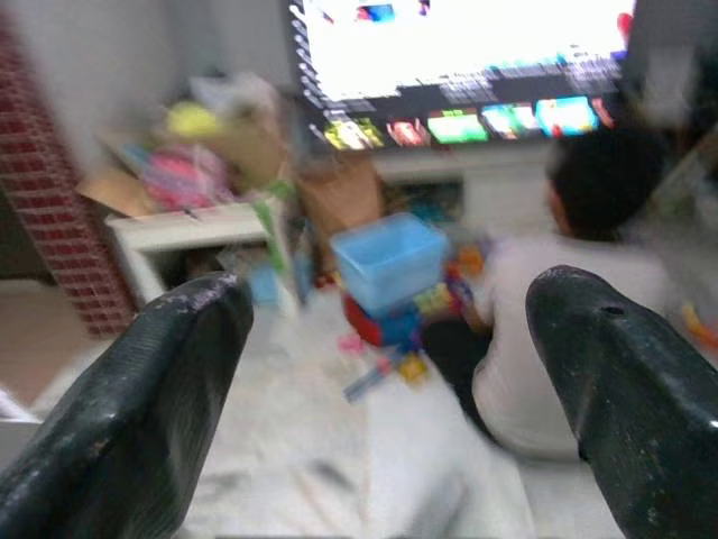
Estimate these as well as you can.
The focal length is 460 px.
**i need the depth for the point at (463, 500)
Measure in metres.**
Roughly 0.893 metres.

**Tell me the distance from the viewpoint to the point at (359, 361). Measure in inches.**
Close to 48.8 inches.

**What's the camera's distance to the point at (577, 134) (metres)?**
Estimated at 0.766 metres.

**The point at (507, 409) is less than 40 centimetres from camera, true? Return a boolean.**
false

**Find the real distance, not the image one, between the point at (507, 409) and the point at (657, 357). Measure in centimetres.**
Straight line: 88.8 centimetres.

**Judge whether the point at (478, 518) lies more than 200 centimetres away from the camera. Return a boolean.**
false

